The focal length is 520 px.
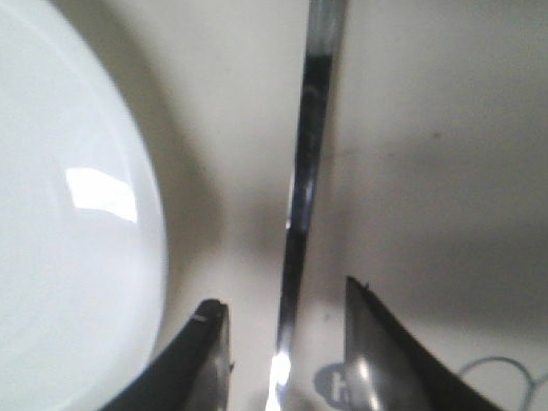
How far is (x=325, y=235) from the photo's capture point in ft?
0.518

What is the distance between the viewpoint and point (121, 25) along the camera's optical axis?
0.147 metres

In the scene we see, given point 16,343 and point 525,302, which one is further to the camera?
point 16,343

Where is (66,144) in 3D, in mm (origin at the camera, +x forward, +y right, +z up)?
(156, -62, 18)

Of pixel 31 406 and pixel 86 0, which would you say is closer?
pixel 86 0

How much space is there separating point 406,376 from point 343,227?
79 millimetres

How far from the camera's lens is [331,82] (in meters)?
0.146

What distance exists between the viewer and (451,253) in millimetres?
154

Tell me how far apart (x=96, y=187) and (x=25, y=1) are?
0.175ft

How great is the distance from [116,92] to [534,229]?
12.5 cm

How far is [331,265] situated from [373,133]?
4.2 cm

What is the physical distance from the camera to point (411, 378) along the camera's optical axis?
0.079m

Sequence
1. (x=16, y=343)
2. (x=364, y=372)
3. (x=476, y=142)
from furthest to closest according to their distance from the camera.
(x=16, y=343) > (x=476, y=142) > (x=364, y=372)

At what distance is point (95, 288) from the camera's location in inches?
6.57

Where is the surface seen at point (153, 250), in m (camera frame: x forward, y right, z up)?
(0.151, -0.035, -0.013)

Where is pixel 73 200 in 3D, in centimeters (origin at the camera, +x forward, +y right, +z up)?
(16.1, -6.2, 0.2)

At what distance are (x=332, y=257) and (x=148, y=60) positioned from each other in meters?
0.080

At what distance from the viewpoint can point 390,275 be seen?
0.521ft

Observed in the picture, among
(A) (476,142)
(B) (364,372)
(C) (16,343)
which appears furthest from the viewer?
(C) (16,343)

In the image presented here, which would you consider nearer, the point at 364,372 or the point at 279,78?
the point at 364,372

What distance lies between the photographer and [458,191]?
150 millimetres

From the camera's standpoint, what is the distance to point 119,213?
15.7 centimetres

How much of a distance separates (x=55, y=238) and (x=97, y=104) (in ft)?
0.155
